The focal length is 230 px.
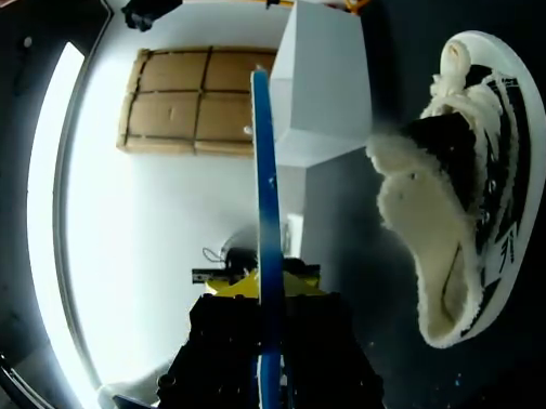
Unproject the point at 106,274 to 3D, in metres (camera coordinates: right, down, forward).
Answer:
(-1.319, 0.580, 1.414)

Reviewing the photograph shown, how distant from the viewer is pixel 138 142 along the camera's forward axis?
51.99 inches

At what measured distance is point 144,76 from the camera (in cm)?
129.9

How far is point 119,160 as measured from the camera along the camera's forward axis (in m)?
1.408

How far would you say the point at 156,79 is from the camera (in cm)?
130.8

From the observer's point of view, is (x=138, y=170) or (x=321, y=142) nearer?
(x=321, y=142)

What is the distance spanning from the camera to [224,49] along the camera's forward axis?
1343 millimetres

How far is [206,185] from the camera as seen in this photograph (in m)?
1.487

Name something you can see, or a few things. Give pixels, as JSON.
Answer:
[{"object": "insole", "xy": [262, 215]}, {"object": "shoe", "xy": [468, 215]}]

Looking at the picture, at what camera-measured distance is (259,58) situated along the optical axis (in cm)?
135.9

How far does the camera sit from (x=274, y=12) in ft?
4.637

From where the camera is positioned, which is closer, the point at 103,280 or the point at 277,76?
the point at 277,76

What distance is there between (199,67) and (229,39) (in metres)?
0.376

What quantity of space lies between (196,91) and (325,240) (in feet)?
4.352

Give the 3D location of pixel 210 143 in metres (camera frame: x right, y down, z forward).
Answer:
(-0.393, -0.382, 1.368)

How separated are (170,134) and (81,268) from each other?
4.583ft

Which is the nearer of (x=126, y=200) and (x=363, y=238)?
(x=363, y=238)

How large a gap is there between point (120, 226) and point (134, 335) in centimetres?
95.9
